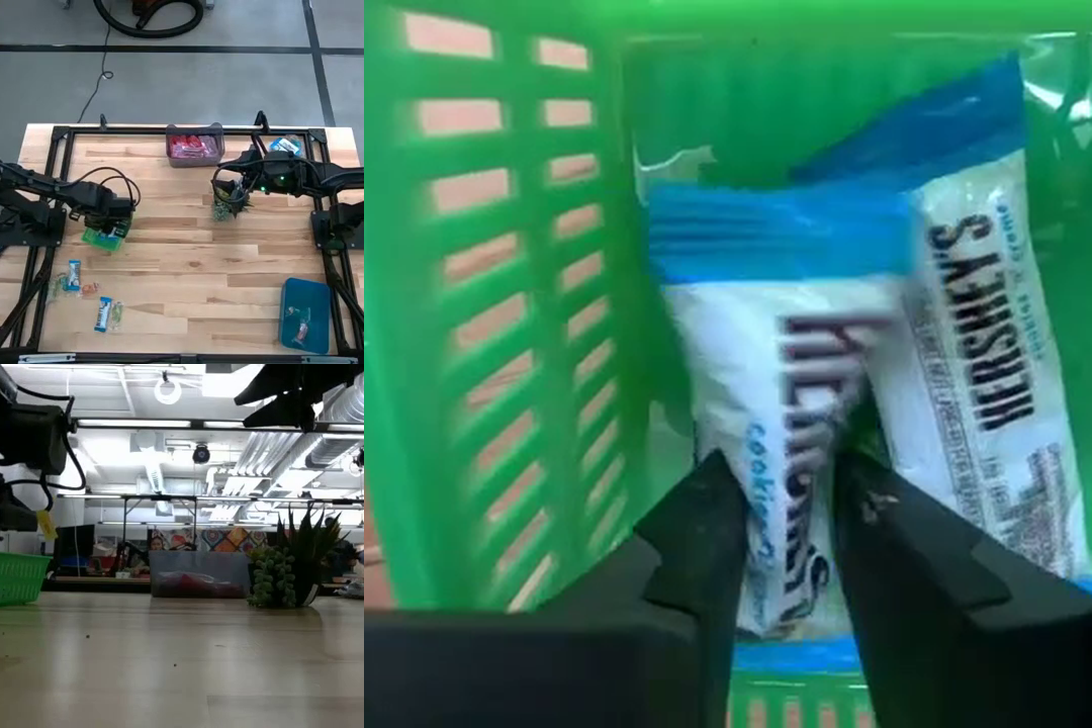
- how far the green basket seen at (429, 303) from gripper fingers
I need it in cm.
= 6.7
